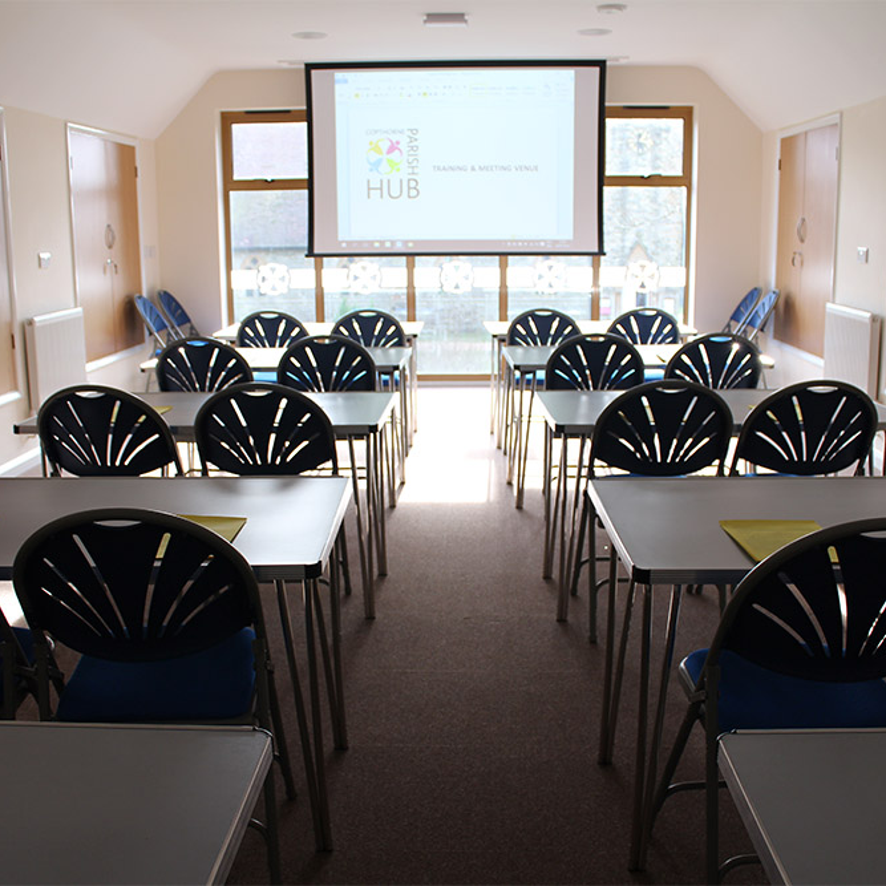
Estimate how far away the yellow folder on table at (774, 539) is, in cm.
219.3
